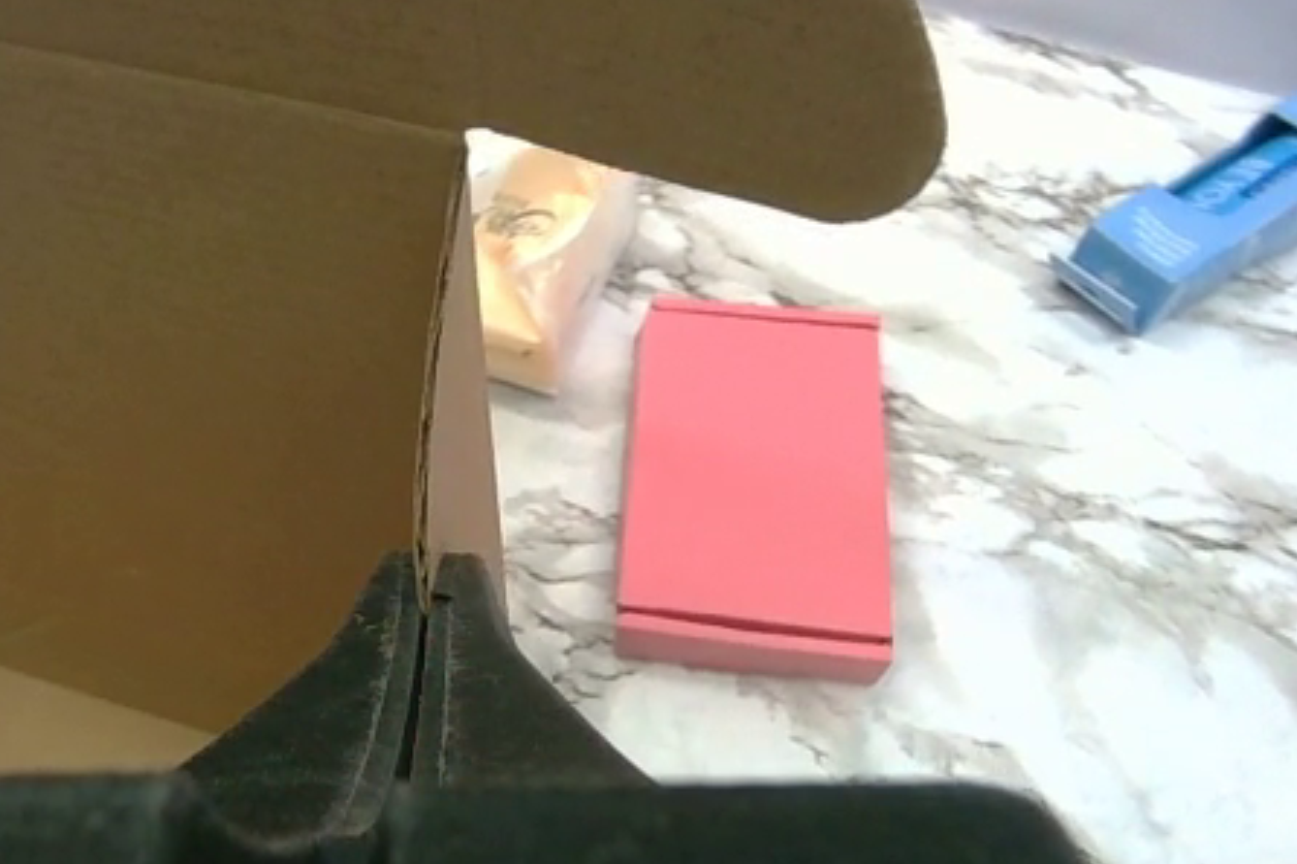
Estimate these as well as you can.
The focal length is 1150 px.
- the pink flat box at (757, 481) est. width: 8.2 cm
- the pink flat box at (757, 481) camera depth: 36.4 cm
